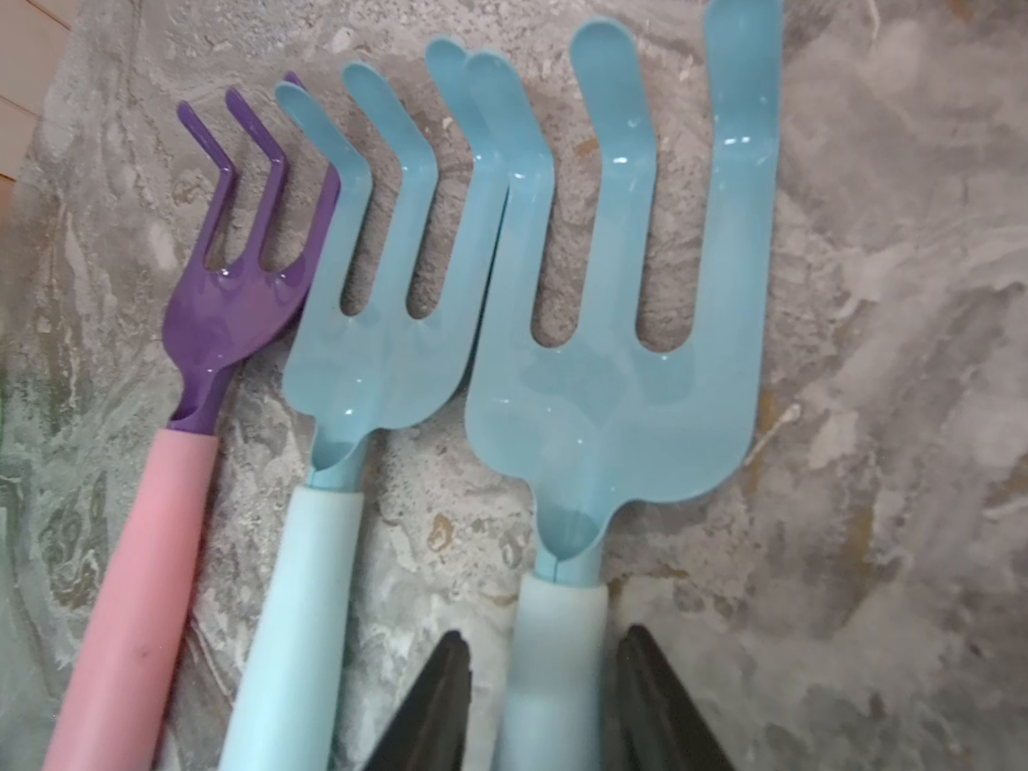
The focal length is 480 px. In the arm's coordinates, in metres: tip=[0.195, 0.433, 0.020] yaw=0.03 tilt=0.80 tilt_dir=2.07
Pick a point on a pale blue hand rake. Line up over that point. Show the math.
Pale blue hand rake: at (616, 422)
Going straight down, the gripper lands at: (552, 657)
Gap right in the image ~ 0.013 m
Gap up in the image ~ 0.044 m
Image right, in the arm's axes = (cos(yaw), sin(yaw)) = (cos(0.03), sin(0.03)) = (1.000, 0.030)
Image up, in the arm's axes = (-sin(yaw), cos(yaw)) = (-0.030, 1.000)
Move = gap right * image right + gap up * image up = 0.013 * (1.000, 0.030) + 0.044 * (-0.030, 1.000) = (0.012, 0.044) m
Target = tip + move = (0.195, 0.433) + (0.012, 0.044) = (0.207, 0.477) m
Distance to move = sqrt(0.012**2 + 0.044**2) = 0.046 m
Already lined up (within 0.02 m)? 0.046 >= 0.02, so no
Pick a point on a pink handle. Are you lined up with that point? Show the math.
Pink handle: at (100, 754)
Going straight down, the gripper lands at: (552, 657)
Gap right in the image ~ -0.133 m
Gap up in the image ~ -0.037 m
Image right, in the arm's axes = (cos(yaw), sin(yaw)) = (cos(0.03), sin(0.03)) = (1.000, 0.030)
Image up, in the arm's axes = (-sin(yaw), cos(yaw)) = (-0.030, 1.000)
Move = gap right * image right + gap up * image up = -0.133 * (1.000, 0.030) + (-0.037) * (-0.030, 1.000) = (-0.132, -0.041) m
Target = tip + move = (0.195, 0.433) + (-0.132, -0.041) = (0.063, 0.392) m
Distance to move = sqrt((-0.132)**2 + (-0.041)**2) = 0.138 m
Lined up (within 0.02 m)? 0.138 >= 0.02, so no
